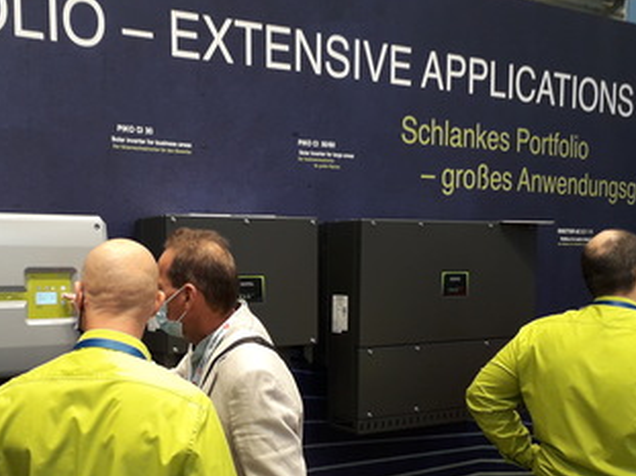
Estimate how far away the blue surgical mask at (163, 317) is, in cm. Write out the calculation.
Edges: (179, 288), (179, 338)
Real size ≈ 11.8 cm
Size in pixels = 338 − 288 = 50 px
Focal length ≈ 850 px
Depth = focal length × real size / size in pixels = 850 × 11.8 / 50 = 200.6 cm
